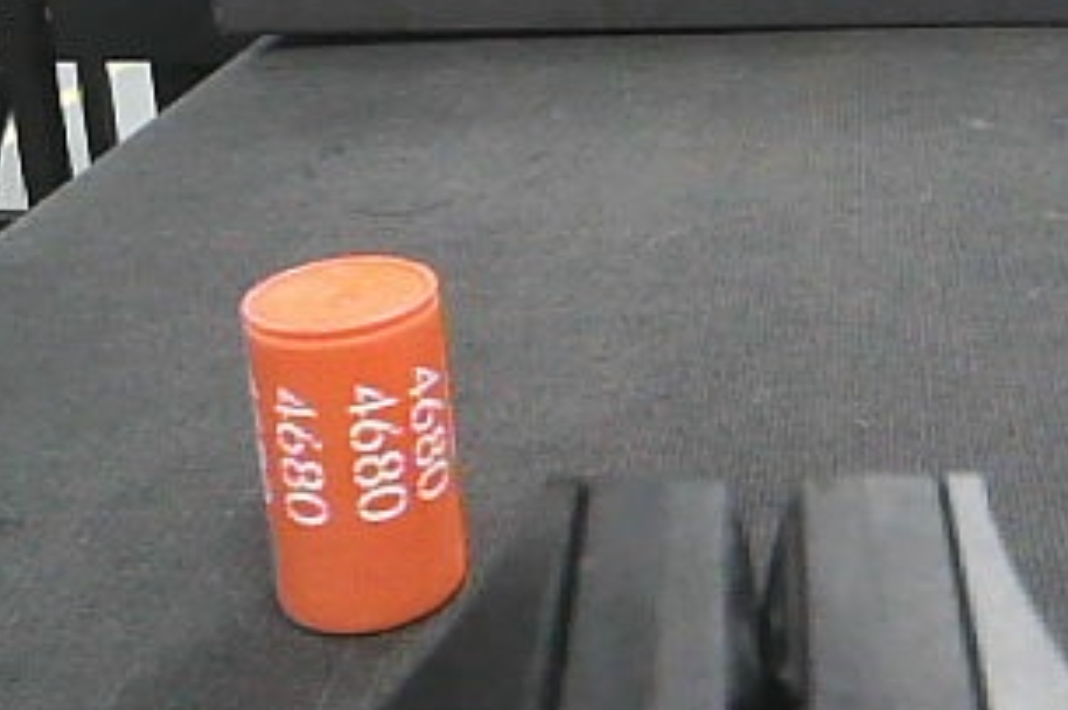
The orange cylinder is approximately 0.042 m in width.
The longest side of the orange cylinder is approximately 0.088 m.
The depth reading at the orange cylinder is 0.386 m.
